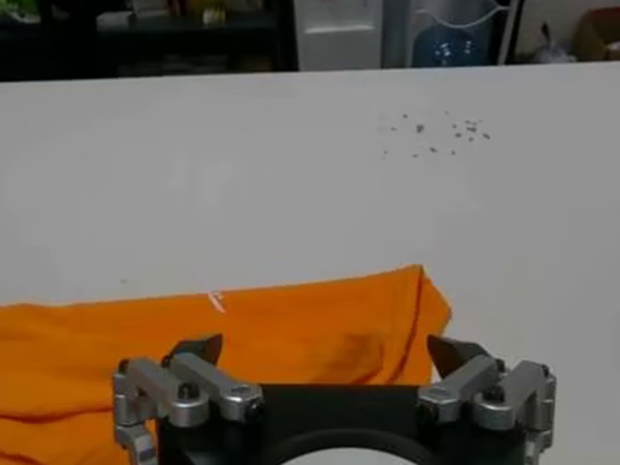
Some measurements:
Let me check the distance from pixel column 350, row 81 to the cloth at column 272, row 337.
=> Best guess: 392 mm.
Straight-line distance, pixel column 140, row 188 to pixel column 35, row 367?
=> Just about 205 mm.
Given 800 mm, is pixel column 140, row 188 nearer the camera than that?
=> Yep.
